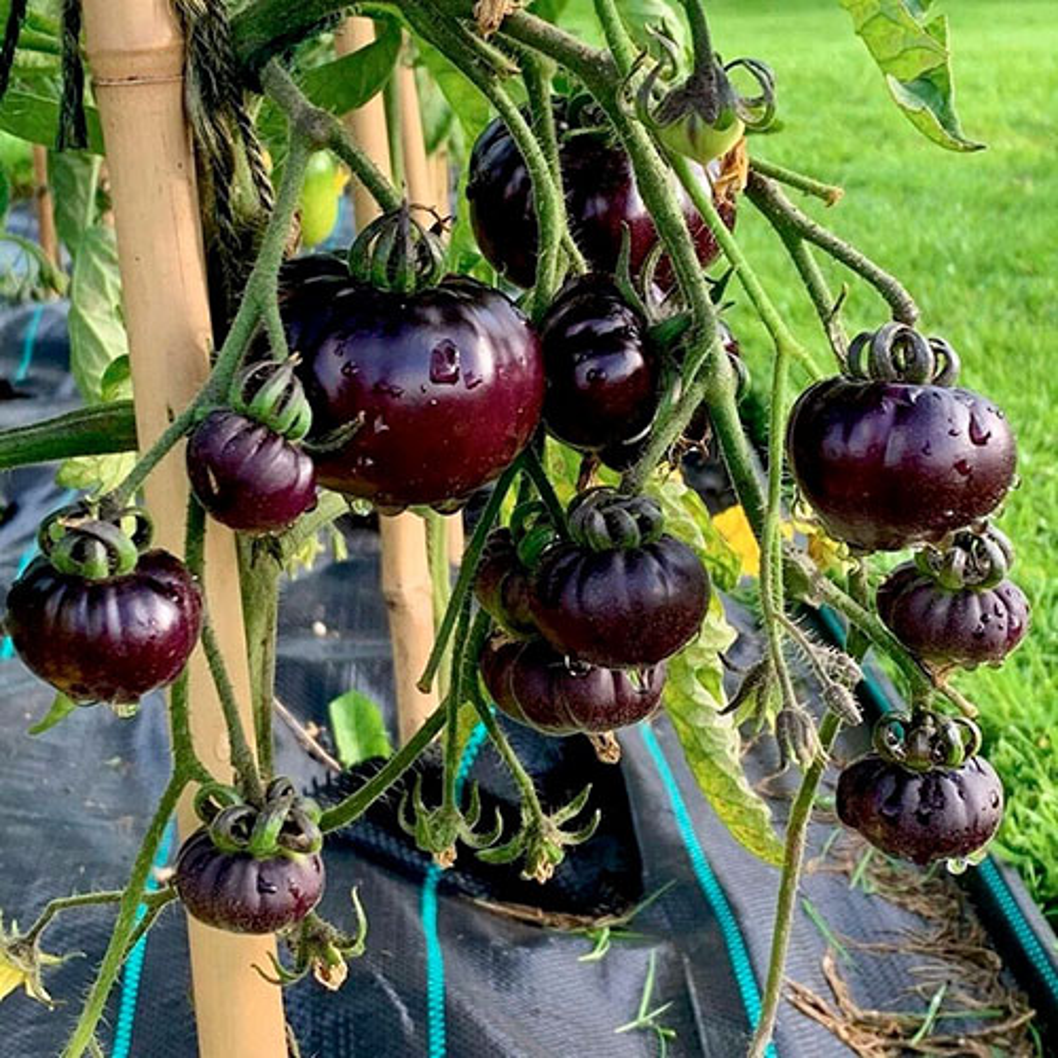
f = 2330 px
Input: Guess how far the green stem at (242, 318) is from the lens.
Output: 0.489 m
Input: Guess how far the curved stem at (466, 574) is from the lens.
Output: 0.552 m
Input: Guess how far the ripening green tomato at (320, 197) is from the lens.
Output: 1.011 m
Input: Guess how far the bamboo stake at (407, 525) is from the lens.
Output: 1.007 m
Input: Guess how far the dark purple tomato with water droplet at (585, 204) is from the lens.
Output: 0.575 m
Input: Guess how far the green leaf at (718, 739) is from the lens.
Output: 0.659 m
